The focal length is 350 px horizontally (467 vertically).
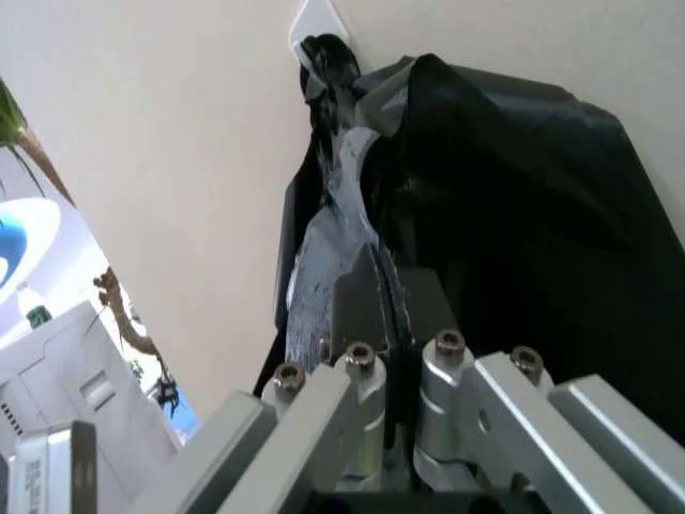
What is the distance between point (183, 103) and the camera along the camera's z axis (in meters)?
0.425

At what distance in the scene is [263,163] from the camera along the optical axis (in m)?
0.392

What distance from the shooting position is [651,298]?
0.194 m

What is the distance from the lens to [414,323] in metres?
0.100

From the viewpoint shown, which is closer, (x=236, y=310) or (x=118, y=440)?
(x=236, y=310)

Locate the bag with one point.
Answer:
(514,193)

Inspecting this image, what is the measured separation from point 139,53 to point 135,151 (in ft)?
0.373

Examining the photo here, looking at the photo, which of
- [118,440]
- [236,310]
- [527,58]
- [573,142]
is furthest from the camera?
[118,440]

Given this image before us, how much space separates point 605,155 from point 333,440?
0.658 ft

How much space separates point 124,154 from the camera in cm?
52.2

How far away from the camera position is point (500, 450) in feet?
0.240

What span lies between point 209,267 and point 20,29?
428 millimetres

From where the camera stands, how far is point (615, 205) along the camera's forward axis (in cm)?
19.0

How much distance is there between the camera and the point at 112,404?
42.83 inches

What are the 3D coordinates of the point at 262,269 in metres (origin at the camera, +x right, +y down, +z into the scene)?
(-0.099, 0.009, 0.449)

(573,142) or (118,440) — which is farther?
(118,440)

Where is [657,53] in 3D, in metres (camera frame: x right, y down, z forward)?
(0.191, -0.093, 0.207)

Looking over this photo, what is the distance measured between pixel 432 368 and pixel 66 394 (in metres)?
1.280
